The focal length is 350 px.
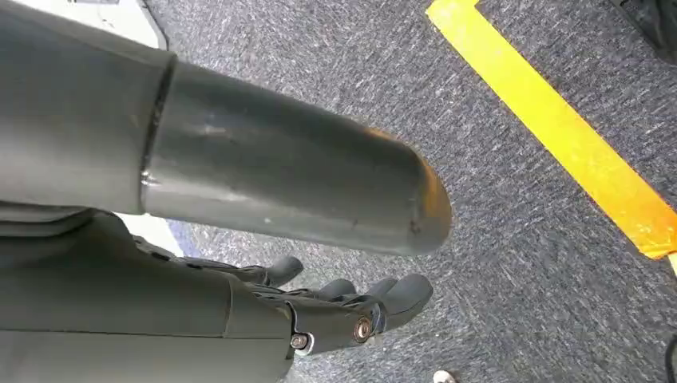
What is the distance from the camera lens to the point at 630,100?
45.5cm

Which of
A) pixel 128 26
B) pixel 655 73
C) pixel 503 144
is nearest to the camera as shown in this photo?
pixel 655 73

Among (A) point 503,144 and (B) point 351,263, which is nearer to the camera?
(A) point 503,144

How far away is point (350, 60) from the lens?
70.0 centimetres

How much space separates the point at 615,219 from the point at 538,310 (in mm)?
193

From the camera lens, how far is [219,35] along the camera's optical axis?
925 mm

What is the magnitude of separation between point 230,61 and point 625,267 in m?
0.943

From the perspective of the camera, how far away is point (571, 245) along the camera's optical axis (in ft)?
1.737

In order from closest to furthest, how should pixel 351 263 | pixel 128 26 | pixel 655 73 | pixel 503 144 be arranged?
pixel 655 73, pixel 503 144, pixel 351 263, pixel 128 26

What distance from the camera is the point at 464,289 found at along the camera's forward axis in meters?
0.652

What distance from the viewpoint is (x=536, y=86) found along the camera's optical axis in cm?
51.4

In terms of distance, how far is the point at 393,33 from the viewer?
0.633 metres

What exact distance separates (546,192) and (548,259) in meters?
0.111

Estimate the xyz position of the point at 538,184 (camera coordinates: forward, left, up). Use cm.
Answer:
(54.0, -31.4, 1.5)

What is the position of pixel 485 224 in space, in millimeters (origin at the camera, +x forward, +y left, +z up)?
(604, -258, -54)

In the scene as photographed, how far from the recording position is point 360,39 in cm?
67.8

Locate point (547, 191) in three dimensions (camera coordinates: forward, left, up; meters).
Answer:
(0.534, -0.325, 0.003)

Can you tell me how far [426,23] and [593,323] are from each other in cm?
55.8

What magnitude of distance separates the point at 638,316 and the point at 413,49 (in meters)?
0.544

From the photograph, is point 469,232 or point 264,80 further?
point 264,80

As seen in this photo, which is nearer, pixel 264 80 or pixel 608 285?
pixel 608 285

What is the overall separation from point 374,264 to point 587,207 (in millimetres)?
416

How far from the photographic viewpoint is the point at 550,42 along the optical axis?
0.492m
